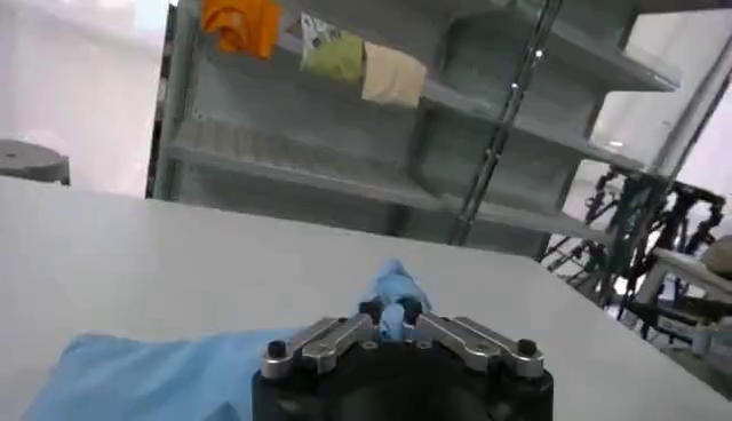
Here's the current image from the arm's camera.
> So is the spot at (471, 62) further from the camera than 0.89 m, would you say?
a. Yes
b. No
a
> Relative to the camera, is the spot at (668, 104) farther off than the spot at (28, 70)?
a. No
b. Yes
b
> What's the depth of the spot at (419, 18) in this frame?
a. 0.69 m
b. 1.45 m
b
